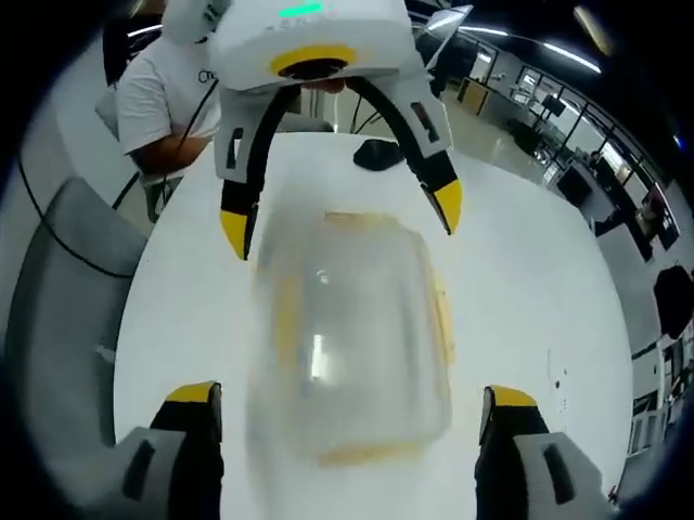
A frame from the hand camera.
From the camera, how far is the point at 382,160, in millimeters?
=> around 333 mm
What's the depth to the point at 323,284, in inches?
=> around 9.2 in
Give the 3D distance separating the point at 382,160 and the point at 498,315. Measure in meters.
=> around 0.287 m
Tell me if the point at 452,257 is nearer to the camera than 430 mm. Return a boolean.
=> true
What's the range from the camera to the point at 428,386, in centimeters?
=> around 19.5 cm
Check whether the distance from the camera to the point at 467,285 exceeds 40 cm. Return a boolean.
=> false
